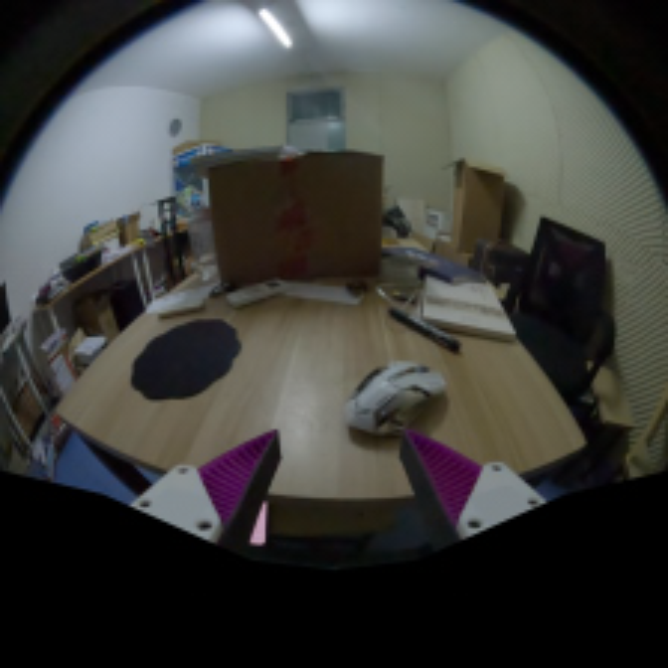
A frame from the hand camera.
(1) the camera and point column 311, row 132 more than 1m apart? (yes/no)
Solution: yes
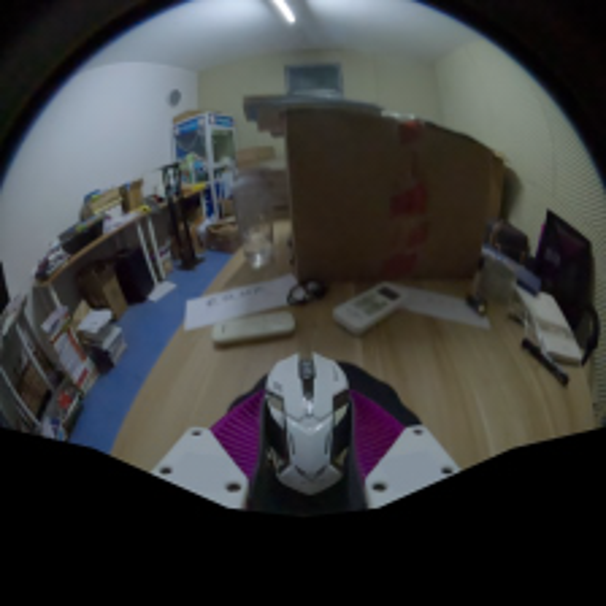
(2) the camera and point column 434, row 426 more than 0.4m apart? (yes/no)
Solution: no
